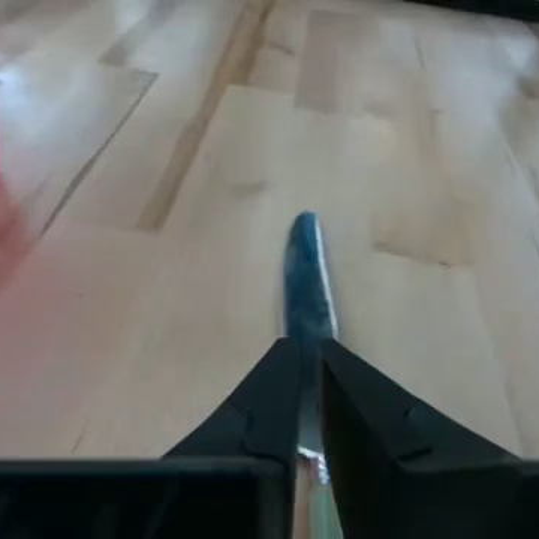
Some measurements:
Determine how far the end effector tips are from the utensil seen at (306, 285). Answer in a sentence. The gap is 73mm.
